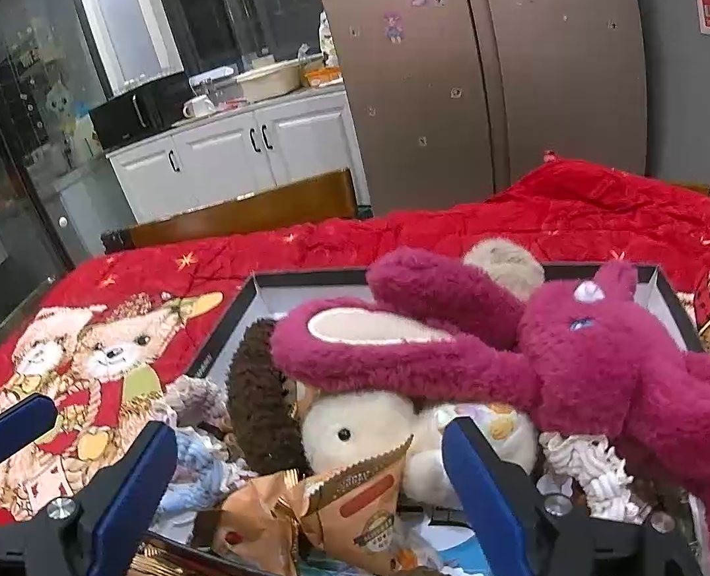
> Report the depth value at the surface at column 554, row 437. (Unit: cm) Format: JSON
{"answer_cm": 13.9}
> What is the range offset of the surface at column 360, row 255 behind the surface at column 526, row 438 in cm? Format: JSON
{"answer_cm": 23.9}
> The surface at column 2, row 443 nearer to the lens than the surface at column 319, row 230? Format: JSON
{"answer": true}
> The surface at column 102, row 227 is how far from the camera in cm? Format: JSON
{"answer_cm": 192.2}
